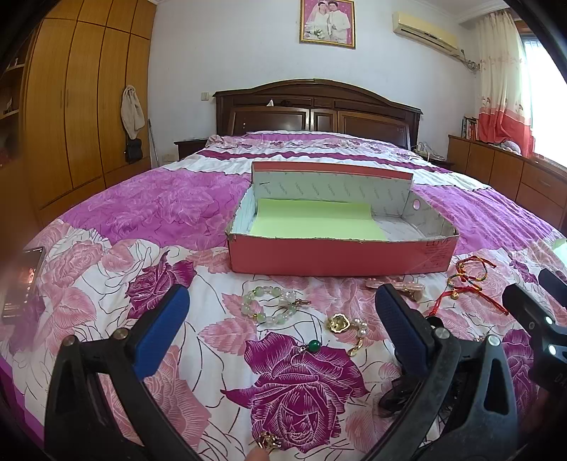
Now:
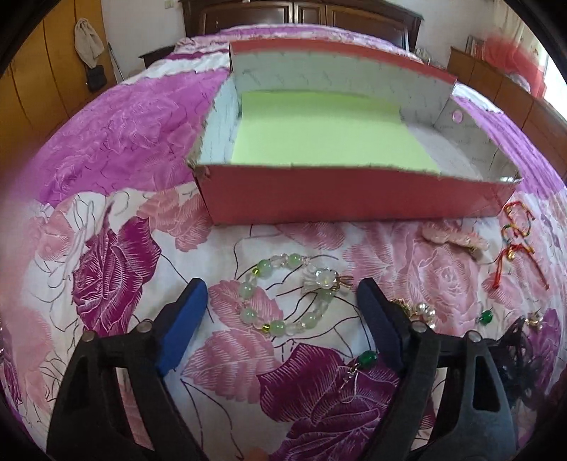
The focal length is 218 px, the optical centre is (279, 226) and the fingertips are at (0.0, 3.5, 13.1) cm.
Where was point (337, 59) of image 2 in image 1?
[321, 176]
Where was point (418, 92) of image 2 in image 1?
[384, 191]
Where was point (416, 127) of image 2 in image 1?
[385, 219]
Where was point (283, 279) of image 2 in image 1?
[269, 299]
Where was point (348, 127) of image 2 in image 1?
[327, 224]
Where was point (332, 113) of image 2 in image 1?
[318, 214]
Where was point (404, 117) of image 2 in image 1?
[375, 214]
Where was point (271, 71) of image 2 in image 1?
[278, 185]
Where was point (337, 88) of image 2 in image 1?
[322, 197]
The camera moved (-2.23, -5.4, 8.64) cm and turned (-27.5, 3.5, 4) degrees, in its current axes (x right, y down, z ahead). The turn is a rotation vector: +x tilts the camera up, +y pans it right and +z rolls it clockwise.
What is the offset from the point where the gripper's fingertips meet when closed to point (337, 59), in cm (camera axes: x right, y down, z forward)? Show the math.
Same point in image 1: (321, 176)
Lens distortion: too large to triangulate
Depth ≈ 16.6 cm
Right of the camera ≈ 5.8 cm
Down from the camera ≈ -16.8 cm
Offset = (right, down, depth) - fingertips = (5.8, -16.8, 16.6) - (0.0, 3.5, 13.1) = (5.8, -20.3, 3.5) cm
Between the fingers? no
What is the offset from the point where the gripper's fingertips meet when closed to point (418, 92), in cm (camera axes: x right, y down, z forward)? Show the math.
Same point in image 1: (384, 191)
Lens distortion: too large to triangulate
Depth ≈ 18.5 cm
Right of the camera ≈ 16.7 cm
Down from the camera ≈ -16.1 cm
Offset = (right, down, depth) - fingertips = (16.7, -16.1, 18.5) - (0.0, 3.5, 13.1) = (16.7, -19.6, 5.4) cm
Between the fingers? no
